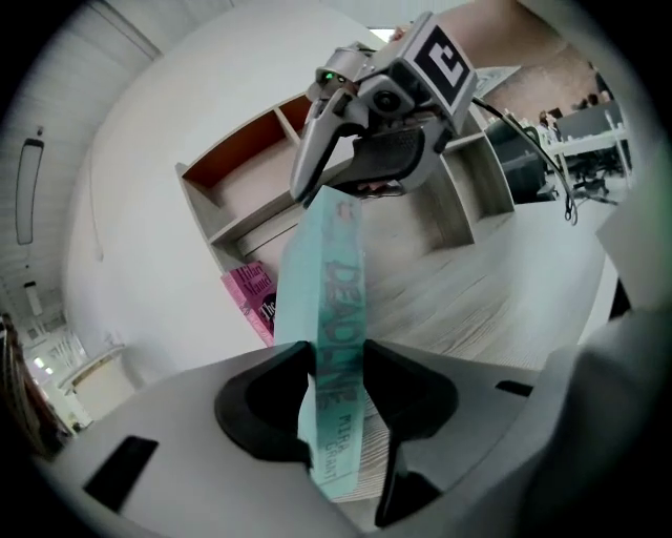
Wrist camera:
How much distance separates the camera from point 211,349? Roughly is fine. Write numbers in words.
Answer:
fifty-three centimetres
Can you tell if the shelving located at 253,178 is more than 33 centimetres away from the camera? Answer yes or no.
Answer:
yes
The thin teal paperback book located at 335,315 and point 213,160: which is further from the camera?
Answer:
point 213,160
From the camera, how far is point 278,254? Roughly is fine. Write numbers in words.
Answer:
forty-six centimetres
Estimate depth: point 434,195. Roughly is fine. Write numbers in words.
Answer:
forty-one centimetres
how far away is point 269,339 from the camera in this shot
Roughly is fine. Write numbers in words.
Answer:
thirty-four centimetres
